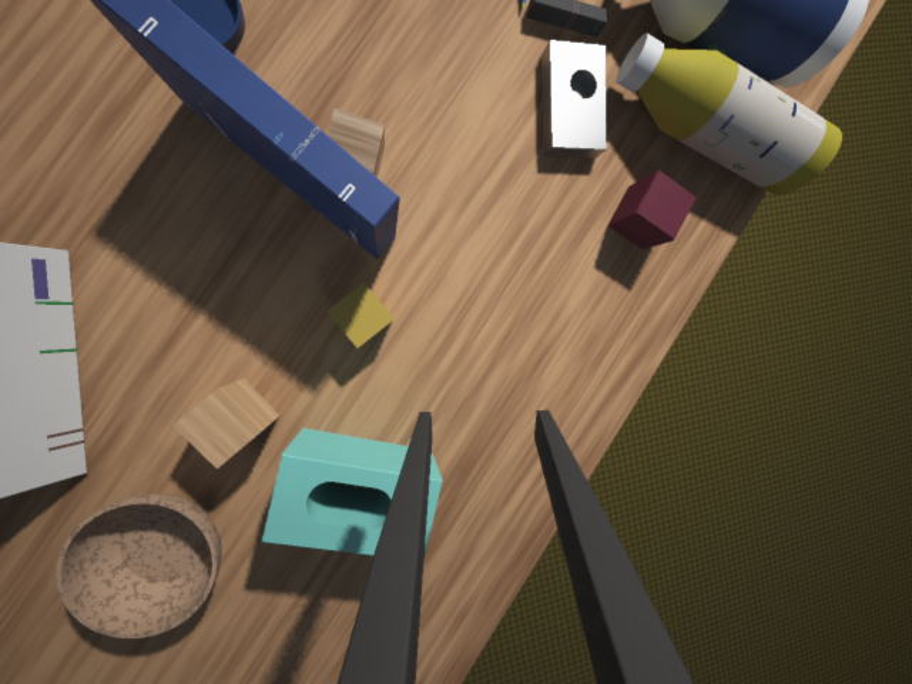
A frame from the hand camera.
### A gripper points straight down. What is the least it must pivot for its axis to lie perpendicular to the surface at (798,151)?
34°

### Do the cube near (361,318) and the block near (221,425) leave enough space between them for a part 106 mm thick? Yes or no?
no

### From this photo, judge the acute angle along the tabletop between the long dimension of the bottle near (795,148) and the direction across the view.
22°

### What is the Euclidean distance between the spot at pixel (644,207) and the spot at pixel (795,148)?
112 mm

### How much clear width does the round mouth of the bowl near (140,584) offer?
76 mm

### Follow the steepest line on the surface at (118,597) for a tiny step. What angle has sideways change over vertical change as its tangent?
33°

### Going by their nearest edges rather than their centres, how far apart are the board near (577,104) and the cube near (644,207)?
33 mm

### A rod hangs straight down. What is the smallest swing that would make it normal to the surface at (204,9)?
0°

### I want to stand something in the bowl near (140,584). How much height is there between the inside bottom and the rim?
26 mm

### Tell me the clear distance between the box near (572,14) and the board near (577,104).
15 mm

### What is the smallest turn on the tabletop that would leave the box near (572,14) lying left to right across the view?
7°

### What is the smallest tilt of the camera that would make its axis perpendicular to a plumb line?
79°

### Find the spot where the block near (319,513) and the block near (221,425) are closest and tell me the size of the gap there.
17 mm

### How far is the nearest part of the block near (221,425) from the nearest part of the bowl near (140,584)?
35 mm

